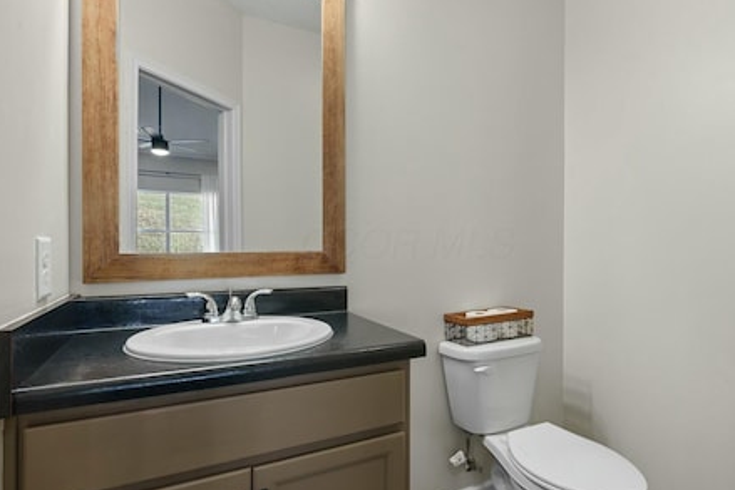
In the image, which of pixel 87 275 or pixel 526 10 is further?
pixel 526 10

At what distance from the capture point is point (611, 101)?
6.21ft

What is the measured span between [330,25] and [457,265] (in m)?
1.03

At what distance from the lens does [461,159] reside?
6.07 feet

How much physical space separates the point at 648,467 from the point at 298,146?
73.6 inches

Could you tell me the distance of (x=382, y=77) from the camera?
1.68 metres

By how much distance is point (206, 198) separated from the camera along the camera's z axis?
147cm

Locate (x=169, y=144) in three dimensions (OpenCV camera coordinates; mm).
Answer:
(-588, -304, 1410)

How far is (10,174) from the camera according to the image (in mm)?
850

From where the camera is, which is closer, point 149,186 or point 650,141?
point 149,186

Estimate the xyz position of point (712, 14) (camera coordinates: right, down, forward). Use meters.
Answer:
(1.26, -0.84, 1.52)

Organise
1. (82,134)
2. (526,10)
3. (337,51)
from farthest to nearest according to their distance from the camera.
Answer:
(526,10)
(337,51)
(82,134)

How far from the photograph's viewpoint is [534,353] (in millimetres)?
1764

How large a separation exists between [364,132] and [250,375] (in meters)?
1.01

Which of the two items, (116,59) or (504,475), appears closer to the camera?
(116,59)

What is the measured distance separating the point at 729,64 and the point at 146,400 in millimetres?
2020

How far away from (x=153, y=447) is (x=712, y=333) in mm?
1783

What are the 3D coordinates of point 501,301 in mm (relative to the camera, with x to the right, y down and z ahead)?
(605, 254, 1959)

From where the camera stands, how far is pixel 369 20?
1.66 meters

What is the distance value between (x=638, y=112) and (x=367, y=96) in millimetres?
1139

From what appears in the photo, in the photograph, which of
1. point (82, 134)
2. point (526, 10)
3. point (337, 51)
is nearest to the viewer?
point (82, 134)

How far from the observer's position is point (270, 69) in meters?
1.55

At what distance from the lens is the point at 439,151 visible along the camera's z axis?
1.80m
